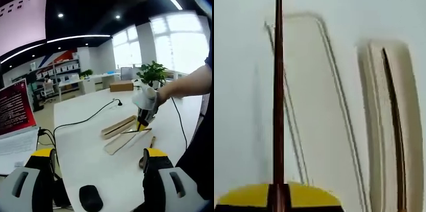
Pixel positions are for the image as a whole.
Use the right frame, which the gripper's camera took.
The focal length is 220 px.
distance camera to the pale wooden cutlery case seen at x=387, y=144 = 21.2cm
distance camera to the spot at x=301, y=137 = 19.0cm
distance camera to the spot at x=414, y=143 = 21.0cm
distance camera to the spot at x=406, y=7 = 27.0cm
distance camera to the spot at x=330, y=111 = 20.3cm
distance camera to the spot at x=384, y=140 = 21.0cm
